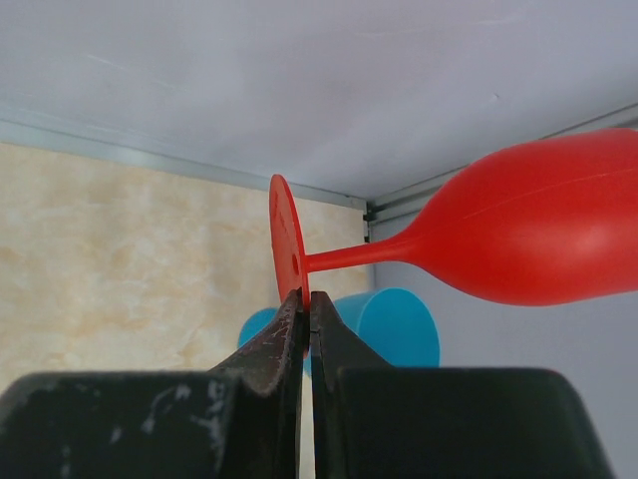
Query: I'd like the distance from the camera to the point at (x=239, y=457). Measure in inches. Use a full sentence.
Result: From the viewpoint of this photo, the point at (x=239, y=457) is 1.3 in away.
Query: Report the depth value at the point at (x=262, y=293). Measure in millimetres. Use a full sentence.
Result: The point at (x=262, y=293) is at a depth of 396 mm.
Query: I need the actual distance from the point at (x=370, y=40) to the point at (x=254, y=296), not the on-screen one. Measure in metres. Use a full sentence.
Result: Measured in 3D, the distance from the point at (x=370, y=40) to the point at (x=254, y=296) is 0.253 m.
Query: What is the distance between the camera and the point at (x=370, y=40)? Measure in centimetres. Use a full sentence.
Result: The point at (x=370, y=40) is at a depth of 23.7 cm.
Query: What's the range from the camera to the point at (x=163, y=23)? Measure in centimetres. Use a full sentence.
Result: Measured from the camera, the point at (x=163, y=23) is 21.5 cm away.
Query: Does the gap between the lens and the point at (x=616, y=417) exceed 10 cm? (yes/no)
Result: Yes.
